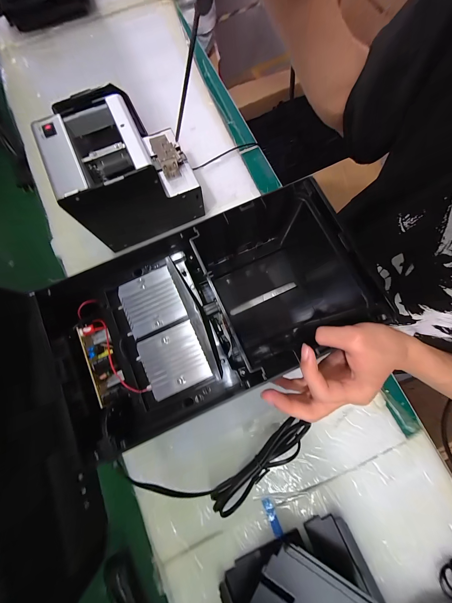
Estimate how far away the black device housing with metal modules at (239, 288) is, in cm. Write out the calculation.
Opposite edges: (63, 381), (346, 240)
Physical size ~ 43.5 cm
Size in the image = sqrt((346 - 63)**2 + (381 - 240)**2) = 316 px
Focal length ~ 210 px
Distance from the camera = focal length * physical size / size in the image = 210 * 43.5 / 316 = 28.9 cm
